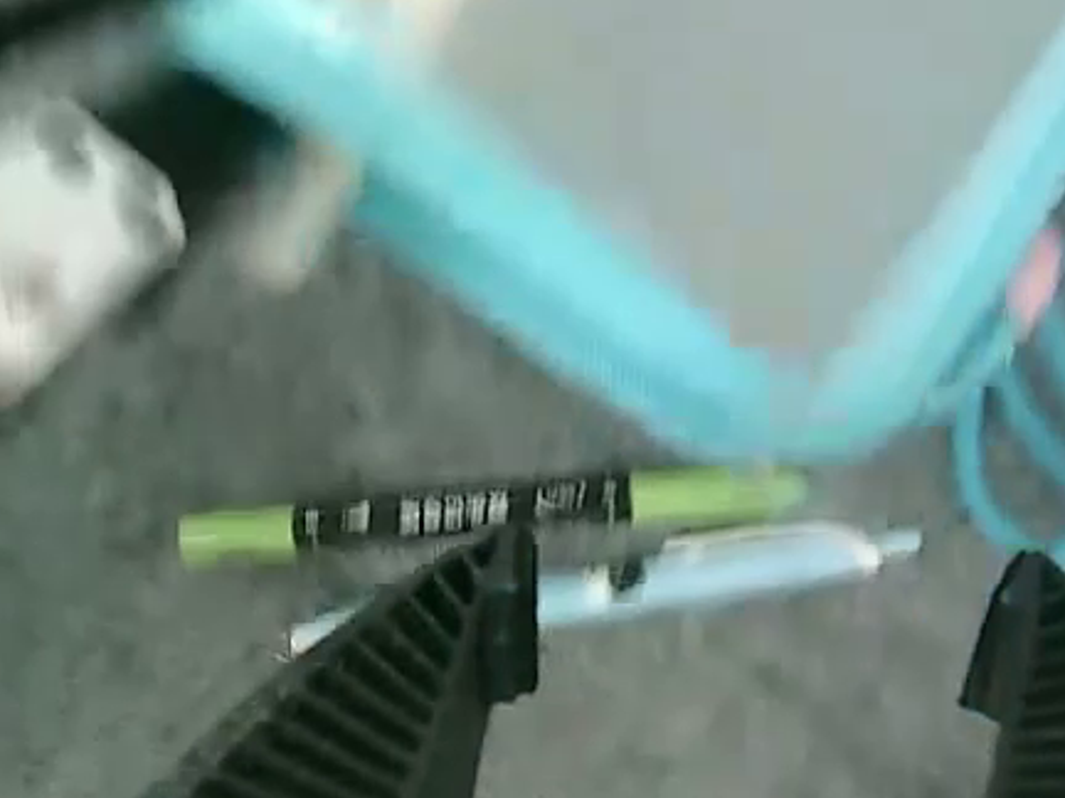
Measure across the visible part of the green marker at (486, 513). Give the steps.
Real size ~ 14.5 cm
Edge pixels: (178, 538), (805, 488)
Size in pixels = sqrt((805 - 178)**2 + (538 - 488)**2) = 629 px
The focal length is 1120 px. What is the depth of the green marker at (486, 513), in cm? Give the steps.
Depth = focal length * real size / size in pixels = 1120 * 14.5 / 629 = 25.8 cm
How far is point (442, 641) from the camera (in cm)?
11.3
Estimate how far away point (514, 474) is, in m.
0.26
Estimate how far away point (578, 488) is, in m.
0.26
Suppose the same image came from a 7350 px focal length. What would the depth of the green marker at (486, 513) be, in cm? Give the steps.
Depth = focal length * real size / size in pixels = 7350 * 14.5 / 629 = 169.4 cm
